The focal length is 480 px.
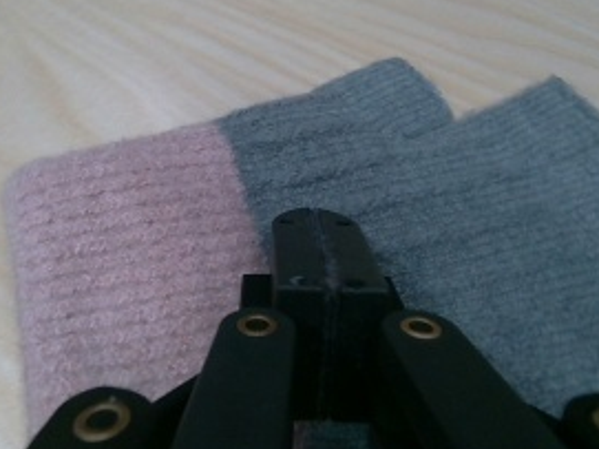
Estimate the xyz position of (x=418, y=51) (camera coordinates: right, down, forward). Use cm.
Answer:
(3.9, -5.7, 15.9)

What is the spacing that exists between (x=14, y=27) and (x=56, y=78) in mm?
29

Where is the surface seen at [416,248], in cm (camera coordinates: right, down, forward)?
(2.6, 0.5, 10.9)

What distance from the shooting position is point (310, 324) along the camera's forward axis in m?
0.075

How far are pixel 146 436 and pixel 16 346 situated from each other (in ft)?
0.231

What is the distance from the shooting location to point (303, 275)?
0.256 feet

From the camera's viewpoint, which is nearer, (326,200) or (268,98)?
(326,200)

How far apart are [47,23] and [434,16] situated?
0.430 feet

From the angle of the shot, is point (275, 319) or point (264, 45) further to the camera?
point (264, 45)

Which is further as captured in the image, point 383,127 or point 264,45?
point 264,45

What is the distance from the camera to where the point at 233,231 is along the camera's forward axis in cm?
10.7

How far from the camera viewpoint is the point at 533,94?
15.1cm

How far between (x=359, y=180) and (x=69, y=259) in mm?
70

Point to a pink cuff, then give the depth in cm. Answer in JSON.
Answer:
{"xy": [144, 248], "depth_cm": 10.0}

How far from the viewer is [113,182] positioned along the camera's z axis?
0.111 m

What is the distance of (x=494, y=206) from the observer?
119mm

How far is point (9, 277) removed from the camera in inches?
4.50

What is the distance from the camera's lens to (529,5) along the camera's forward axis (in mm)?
169
